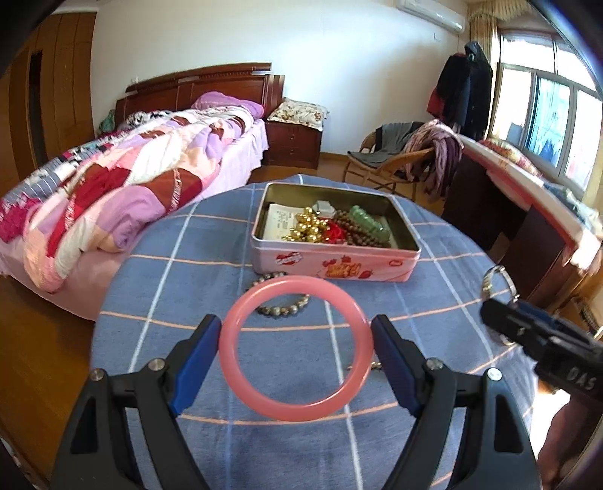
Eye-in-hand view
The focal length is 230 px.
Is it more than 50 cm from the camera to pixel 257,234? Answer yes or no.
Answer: No
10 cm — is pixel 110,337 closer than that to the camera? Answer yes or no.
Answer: No
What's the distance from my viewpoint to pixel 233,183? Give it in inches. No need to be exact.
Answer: Roughly 45 in
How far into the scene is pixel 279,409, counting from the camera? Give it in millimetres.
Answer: Roughly 87 mm
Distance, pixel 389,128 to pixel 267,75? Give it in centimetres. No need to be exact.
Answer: Roughly 129 cm
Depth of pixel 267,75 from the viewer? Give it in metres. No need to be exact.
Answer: Roughly 1.68 m
